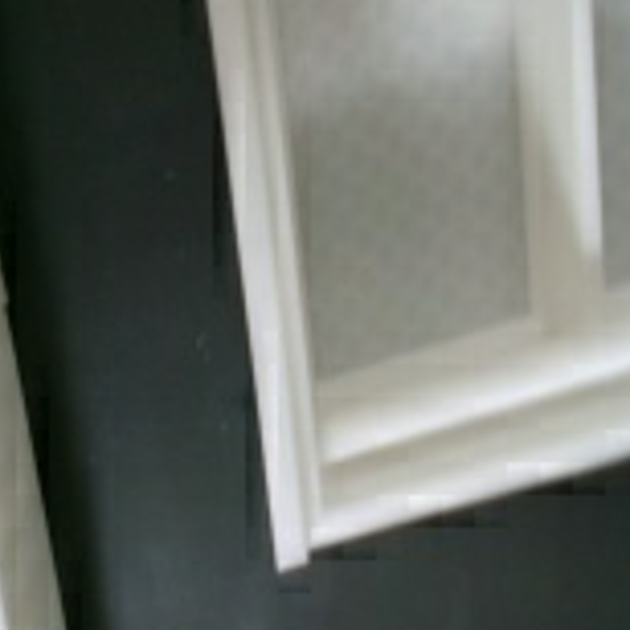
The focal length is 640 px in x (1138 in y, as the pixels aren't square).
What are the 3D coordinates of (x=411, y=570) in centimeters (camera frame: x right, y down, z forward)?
(2.9, 4.4, 19.5)

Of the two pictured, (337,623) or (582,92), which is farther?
(337,623)

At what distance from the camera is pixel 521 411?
0.13m

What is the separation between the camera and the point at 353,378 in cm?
18.5

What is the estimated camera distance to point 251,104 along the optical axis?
0.392 ft

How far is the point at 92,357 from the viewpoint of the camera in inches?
7.28

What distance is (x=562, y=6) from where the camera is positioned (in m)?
0.16

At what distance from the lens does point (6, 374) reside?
17.6cm

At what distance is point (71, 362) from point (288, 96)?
0.246 ft

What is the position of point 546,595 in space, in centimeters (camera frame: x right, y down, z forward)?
(7.1, 4.9, 19.7)

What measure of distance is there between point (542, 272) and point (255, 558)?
9.4cm

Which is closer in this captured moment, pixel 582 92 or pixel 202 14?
pixel 582 92

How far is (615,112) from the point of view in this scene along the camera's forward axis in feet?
0.59

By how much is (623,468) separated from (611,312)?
3.0 centimetres

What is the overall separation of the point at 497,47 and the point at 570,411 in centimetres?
7.0

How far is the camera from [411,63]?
17.7cm

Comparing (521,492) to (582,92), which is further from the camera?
(521,492)

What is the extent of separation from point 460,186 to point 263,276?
0.08 metres

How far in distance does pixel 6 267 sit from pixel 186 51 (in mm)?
61

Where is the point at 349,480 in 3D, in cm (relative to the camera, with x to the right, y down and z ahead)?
(0.7, 1.9, 13.2)

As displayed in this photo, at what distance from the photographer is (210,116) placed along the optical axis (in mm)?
178
